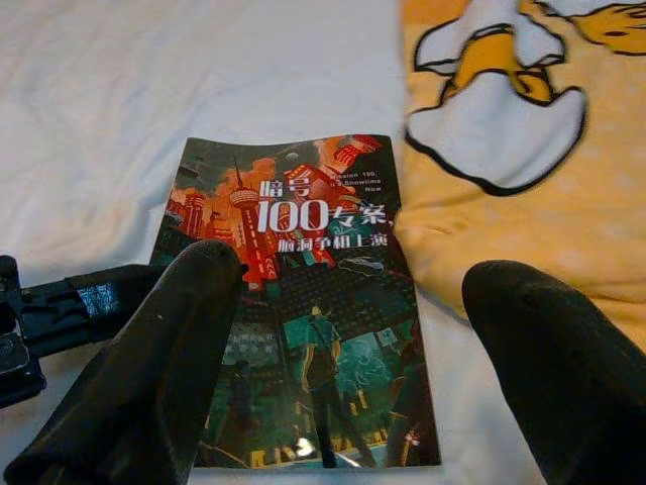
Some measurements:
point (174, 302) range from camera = 70 millimetres.
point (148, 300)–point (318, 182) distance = 210 millimetres.
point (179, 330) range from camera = 65 millimetres.
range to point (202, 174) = 284 millimetres.
